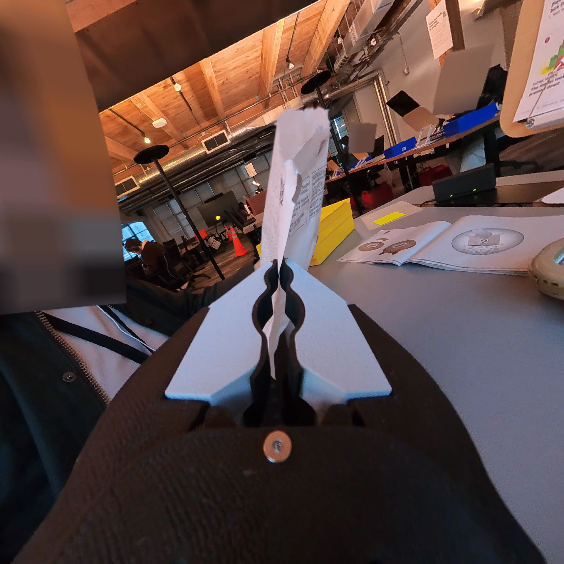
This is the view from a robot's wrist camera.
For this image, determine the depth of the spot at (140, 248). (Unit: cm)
roughly 346.1 cm
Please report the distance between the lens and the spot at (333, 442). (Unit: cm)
roughly 5.1 cm
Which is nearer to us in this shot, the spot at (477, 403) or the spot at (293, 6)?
the spot at (477, 403)
